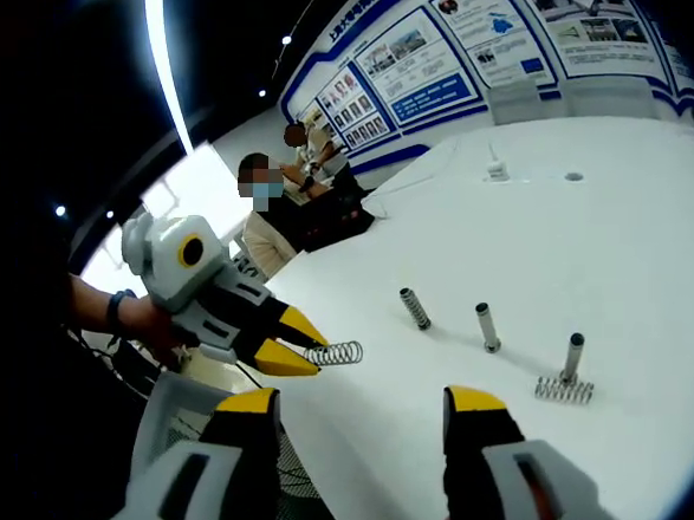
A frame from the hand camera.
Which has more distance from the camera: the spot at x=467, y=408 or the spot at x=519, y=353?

The spot at x=519, y=353

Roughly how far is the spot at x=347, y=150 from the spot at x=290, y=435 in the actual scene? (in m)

3.940 m

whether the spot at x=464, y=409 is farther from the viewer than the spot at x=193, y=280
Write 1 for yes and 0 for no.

0

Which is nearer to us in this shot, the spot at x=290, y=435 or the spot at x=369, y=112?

The spot at x=290, y=435

